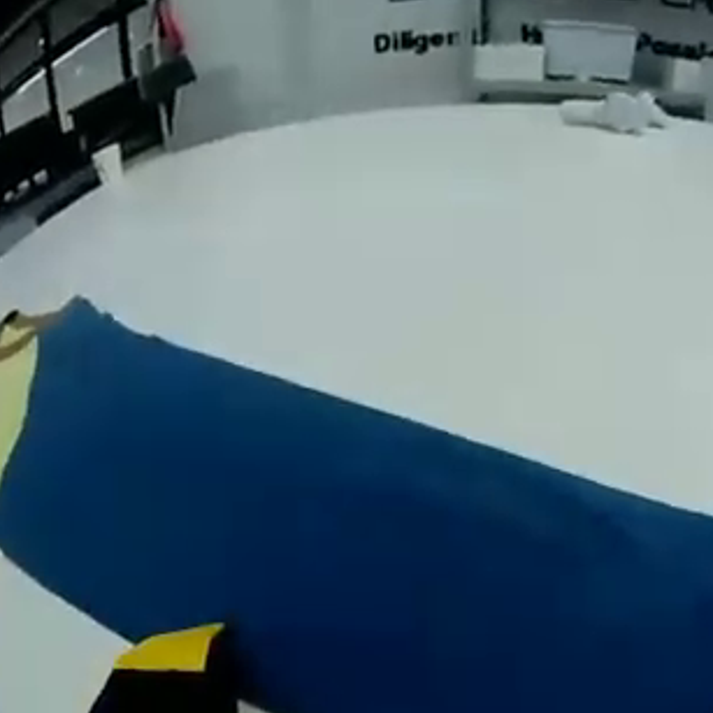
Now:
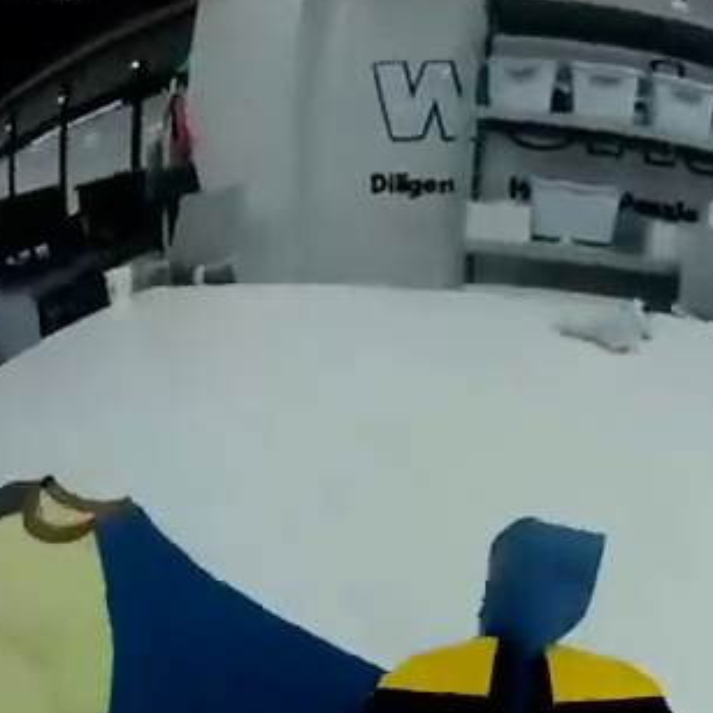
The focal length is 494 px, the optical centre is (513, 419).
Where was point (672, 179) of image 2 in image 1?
[692, 21]
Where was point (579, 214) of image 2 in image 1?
[595, 52]
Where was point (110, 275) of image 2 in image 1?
[99, 155]
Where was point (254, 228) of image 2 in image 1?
[255, 104]
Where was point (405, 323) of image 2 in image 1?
[397, 130]
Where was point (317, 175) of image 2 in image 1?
[317, 44]
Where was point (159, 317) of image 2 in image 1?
[149, 177]
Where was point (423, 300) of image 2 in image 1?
[421, 115]
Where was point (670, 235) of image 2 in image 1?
[693, 72]
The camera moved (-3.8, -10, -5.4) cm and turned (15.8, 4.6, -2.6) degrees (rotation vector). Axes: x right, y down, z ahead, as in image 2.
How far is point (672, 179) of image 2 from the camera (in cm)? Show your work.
In image 1: (692, 21)
Lens distortion: too large to triangulate
Depth by eye ≈ 229.6 cm
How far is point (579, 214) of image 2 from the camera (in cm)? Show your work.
In image 1: (595, 52)
Lens distortion: too large to triangulate
Depth by eye ≈ 205.7 cm
